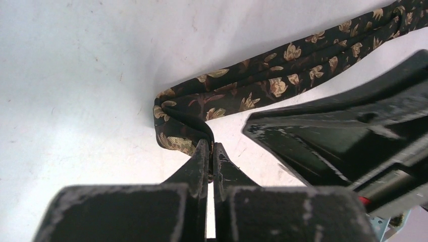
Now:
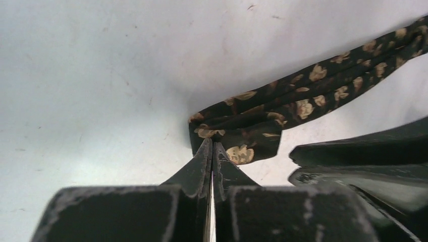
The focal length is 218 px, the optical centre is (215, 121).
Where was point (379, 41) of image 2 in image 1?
[356, 21]
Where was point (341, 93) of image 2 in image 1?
[316, 72]
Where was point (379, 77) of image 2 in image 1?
[355, 57]
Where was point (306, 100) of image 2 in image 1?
[279, 78]
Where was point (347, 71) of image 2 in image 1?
[323, 51]
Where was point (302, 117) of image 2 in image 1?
[276, 95]
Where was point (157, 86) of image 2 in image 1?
[127, 62]
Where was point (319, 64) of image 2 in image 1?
[293, 43]
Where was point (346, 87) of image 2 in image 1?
[321, 67]
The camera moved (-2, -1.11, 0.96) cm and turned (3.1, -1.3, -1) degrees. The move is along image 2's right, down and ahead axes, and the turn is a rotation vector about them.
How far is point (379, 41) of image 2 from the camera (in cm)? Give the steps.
In image 1: (356, 21)
Lens distortion: small
Corrected for the turn = (356, 21) rotated by (-3.1, 1.3, 1) degrees = (361, 36)
Disparity in x = 361 - 379 = -18 px
Pixels from centre = 361 - 215 = 146 px
Depth = (focal length · move right - pixels from centre · move ahead) / disparity = (218 · (-2) - 146 · 0.96) / (-18) = (-436 - 140.16) / (-18) = -576.16 / (-18) = 32.0 cm
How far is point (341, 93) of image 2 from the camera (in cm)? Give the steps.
In image 1: (316, 72)
Lens distortion: small
Corrected for the turn = (316, 72) rotated by (-3.1, 1.3, 1) degrees = (322, 86)
Disparity in x = 322 - 341 = -19 px
Pixels from centre = 322 - 215 = 107 px
Depth = (focal length · move right - pixels from centre · move ahead) / disparity = (218 · (-2) - 107 · 0.96) / (-19) = (-436 - 102.72) / (-19) = -538.72 / (-19) = 28.4 cm
